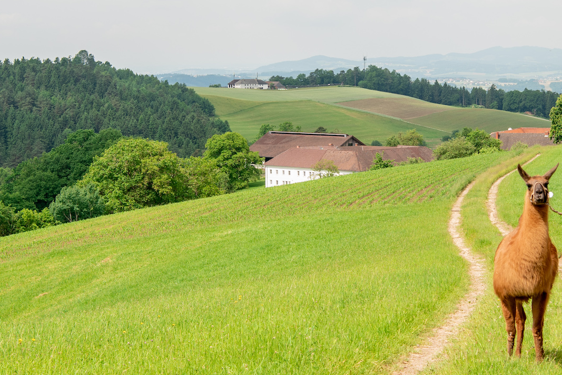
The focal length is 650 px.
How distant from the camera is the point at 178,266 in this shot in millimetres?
33021

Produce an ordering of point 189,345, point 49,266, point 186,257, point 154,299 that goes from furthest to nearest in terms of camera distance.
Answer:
point 49,266
point 186,257
point 154,299
point 189,345

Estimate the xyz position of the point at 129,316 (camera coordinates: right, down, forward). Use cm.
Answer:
(-336, 293, 1559)

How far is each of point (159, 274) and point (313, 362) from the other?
2400 centimetres

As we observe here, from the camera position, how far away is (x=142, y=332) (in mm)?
12289

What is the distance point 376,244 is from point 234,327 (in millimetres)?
17638

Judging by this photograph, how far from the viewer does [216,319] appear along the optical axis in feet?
41.7

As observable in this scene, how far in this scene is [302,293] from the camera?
14924 mm

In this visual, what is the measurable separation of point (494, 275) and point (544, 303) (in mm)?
734

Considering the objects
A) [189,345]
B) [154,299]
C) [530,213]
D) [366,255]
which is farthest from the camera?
[366,255]

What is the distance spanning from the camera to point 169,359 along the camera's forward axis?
9.46 m

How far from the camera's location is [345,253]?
2754 centimetres

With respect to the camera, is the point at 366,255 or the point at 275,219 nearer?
the point at 366,255

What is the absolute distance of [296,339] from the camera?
10077mm

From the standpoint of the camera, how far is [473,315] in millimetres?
12090

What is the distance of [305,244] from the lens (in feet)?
107

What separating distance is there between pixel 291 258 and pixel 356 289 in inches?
581

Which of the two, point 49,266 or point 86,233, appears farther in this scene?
point 86,233

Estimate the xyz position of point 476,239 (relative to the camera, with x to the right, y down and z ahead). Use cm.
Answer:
(726, 197, 2329)

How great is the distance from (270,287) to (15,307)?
21.0m

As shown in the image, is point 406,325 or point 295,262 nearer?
point 406,325

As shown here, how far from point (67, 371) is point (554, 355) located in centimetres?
668

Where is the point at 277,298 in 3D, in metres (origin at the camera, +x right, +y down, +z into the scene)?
(-0.02, 2.47, 14.66)
